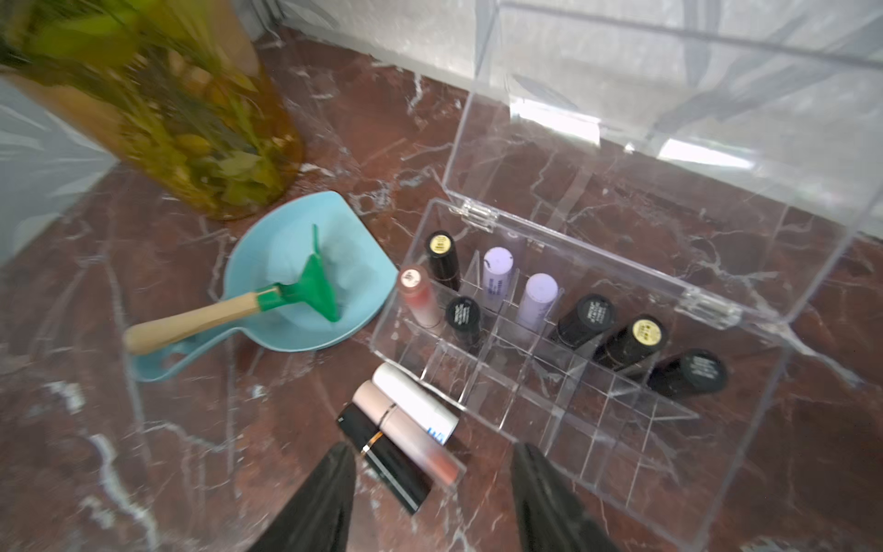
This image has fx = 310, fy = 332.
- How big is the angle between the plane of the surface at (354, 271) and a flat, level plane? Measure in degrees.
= 1
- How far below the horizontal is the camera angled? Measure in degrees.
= 65
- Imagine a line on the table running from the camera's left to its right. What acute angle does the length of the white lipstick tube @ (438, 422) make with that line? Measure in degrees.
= 36
